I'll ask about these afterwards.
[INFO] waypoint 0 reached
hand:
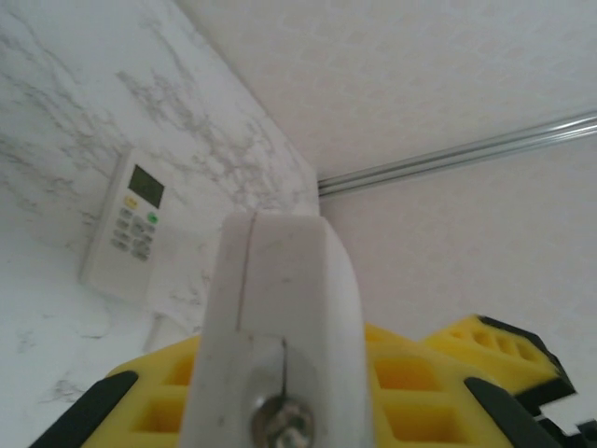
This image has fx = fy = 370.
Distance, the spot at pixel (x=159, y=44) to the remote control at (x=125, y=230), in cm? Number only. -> 23.9
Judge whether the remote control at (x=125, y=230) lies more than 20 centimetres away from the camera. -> yes
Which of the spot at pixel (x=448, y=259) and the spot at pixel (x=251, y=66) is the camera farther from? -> spot at pixel (x=448, y=259)
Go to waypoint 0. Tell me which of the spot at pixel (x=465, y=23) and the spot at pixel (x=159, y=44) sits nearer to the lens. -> spot at pixel (x=159, y=44)
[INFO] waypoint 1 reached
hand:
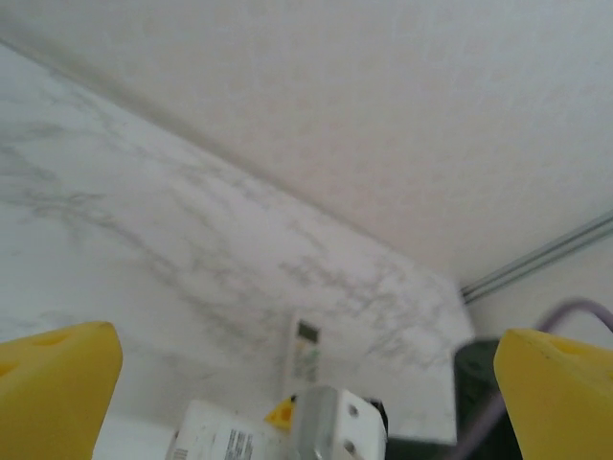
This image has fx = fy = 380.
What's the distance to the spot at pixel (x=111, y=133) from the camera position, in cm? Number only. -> 50.8
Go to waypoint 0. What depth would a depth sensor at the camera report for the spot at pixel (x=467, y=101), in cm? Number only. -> 65.5
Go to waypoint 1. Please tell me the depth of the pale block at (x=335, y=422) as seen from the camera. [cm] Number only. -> 21.0
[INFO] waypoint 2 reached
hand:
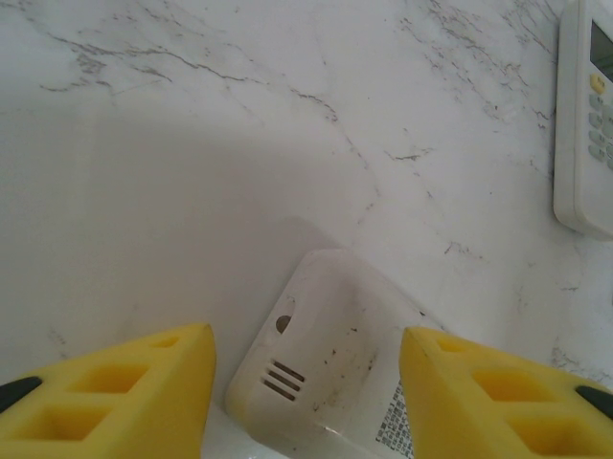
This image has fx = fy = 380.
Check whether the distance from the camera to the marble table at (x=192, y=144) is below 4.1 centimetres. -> no
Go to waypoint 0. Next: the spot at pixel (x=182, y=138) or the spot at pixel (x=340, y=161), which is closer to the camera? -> spot at pixel (x=182, y=138)
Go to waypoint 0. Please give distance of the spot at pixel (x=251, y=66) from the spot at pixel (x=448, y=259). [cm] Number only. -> 52.7
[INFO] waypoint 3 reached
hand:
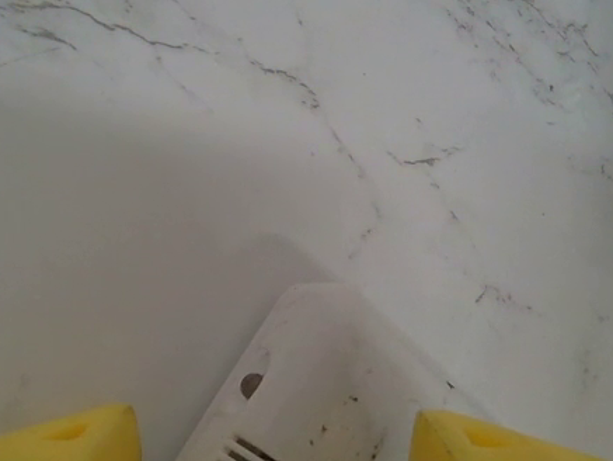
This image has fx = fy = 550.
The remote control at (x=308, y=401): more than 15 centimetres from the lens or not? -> no
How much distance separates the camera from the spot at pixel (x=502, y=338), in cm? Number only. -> 15.3
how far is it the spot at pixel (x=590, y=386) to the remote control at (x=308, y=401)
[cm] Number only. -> 12.1
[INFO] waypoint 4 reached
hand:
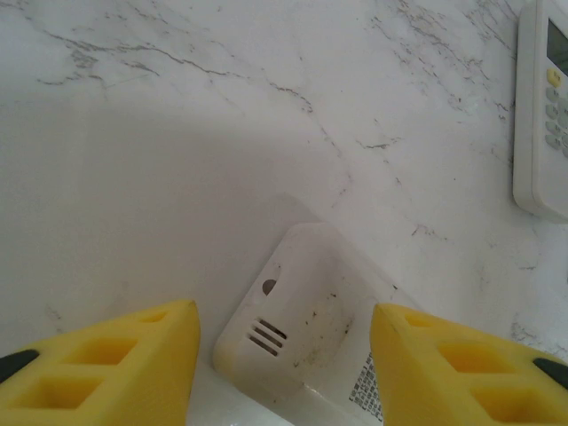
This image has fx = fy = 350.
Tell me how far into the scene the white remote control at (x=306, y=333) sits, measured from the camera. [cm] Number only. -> 9.4
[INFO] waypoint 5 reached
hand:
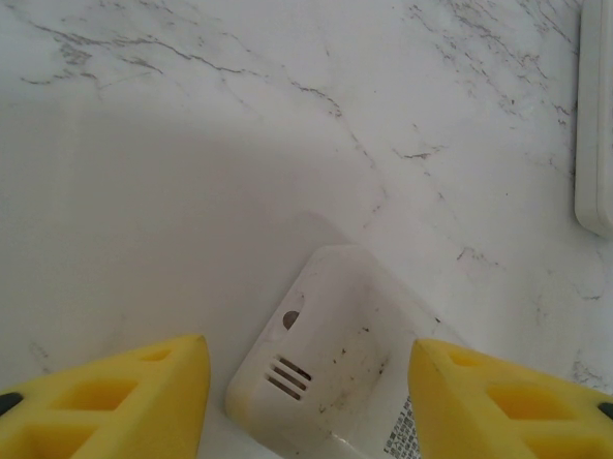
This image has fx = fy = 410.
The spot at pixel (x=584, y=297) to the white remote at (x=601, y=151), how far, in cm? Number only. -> 6.8
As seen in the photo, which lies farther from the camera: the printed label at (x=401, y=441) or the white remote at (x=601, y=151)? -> white remote
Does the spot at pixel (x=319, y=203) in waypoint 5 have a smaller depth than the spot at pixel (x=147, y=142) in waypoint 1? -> yes
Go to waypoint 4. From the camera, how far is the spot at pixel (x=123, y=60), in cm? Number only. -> 9.3
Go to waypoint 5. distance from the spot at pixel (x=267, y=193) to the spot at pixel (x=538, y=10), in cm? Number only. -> 17.8
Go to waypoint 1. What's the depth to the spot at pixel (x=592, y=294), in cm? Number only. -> 76.0
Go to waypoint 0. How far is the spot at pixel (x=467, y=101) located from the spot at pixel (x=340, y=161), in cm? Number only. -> 28.7
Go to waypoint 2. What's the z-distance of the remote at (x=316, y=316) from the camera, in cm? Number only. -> 9.6
